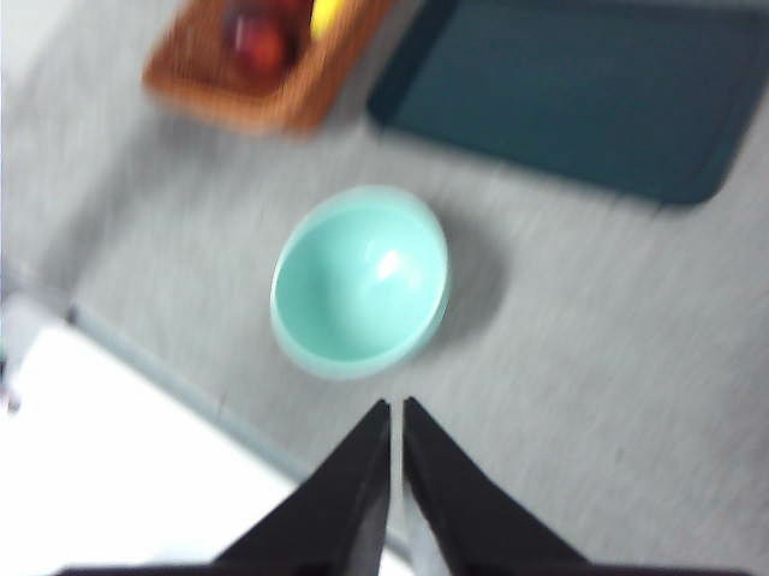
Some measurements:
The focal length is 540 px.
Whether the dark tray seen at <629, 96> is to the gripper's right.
yep
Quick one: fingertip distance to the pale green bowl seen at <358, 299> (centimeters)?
about 27.1 cm
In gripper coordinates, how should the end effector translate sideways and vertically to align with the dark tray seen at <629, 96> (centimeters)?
15.6 cm right, 5.9 cm up
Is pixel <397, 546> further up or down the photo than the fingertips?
down
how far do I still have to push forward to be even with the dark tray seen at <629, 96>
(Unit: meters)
about 0.280 m
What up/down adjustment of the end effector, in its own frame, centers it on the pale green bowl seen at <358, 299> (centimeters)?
7.8 cm down
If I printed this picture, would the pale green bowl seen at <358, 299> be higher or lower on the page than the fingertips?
higher
